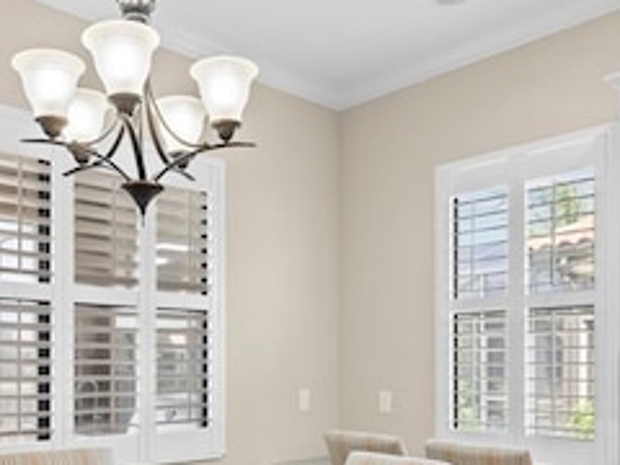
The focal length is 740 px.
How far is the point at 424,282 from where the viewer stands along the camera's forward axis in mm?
4123

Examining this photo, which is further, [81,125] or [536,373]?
[536,373]

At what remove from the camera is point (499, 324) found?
149 inches

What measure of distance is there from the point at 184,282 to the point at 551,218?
179 cm

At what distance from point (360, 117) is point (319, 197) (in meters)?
0.53

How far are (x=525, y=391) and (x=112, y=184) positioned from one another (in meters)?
2.19

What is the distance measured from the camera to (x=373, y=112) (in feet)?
15.0

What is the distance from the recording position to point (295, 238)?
4.35 m

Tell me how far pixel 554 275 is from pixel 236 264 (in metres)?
1.58

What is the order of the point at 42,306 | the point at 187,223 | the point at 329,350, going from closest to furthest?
the point at 42,306 → the point at 187,223 → the point at 329,350

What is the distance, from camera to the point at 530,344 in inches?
143

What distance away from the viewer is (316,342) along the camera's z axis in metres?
4.37

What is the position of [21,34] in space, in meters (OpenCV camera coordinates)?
(-1.23, -0.82, 3.22)

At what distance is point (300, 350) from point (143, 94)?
2544 millimetres

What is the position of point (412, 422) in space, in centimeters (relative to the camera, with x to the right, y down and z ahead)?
(55, 105, 403)

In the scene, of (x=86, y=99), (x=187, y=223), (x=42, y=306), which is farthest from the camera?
(x=187, y=223)

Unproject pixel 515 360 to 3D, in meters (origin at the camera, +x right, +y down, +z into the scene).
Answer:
(0.99, 0.64, 3.67)

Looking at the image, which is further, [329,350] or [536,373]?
[329,350]

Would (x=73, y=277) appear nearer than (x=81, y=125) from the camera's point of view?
No

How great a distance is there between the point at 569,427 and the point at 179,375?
186 centimetres

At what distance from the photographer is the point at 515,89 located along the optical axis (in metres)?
3.89

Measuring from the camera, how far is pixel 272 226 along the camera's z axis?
4.22 m

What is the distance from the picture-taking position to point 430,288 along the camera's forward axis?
409 centimetres
